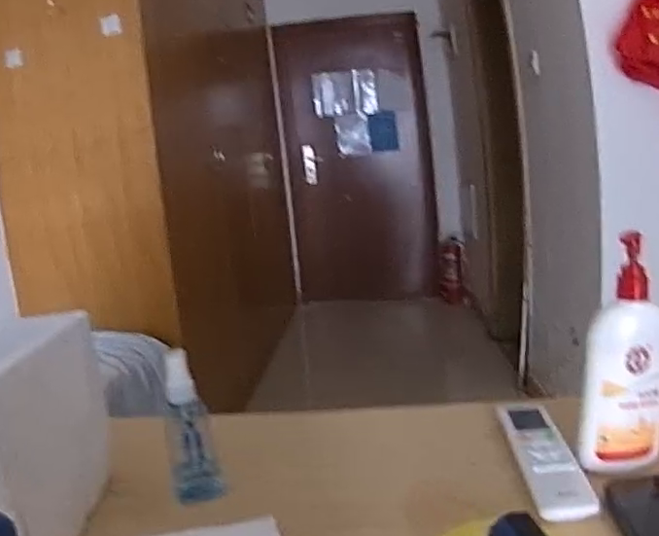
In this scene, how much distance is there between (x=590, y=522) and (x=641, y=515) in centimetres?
4.0

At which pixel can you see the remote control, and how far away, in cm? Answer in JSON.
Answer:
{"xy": [541, 460], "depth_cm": 44.6}

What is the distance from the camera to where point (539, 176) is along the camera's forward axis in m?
2.11

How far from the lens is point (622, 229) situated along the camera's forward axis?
1.54 m

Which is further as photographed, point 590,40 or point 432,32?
point 432,32

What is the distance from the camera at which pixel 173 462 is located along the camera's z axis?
459 millimetres

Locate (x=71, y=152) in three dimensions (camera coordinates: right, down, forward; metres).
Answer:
(-0.792, -0.382, 1.725)

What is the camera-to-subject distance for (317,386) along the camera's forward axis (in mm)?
2713

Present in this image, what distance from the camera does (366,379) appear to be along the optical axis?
9.074 feet

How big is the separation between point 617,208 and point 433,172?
2.63m

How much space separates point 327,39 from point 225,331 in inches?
99.96

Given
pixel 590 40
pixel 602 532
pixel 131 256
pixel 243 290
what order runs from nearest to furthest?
pixel 602 532 → pixel 590 40 → pixel 131 256 → pixel 243 290

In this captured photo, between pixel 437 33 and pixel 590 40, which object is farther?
pixel 437 33

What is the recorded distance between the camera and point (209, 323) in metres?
2.11

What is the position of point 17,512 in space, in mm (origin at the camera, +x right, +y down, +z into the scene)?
(-204, 158, 330)

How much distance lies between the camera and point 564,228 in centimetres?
190.1

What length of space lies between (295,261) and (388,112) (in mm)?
1253

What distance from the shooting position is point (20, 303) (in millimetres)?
1829
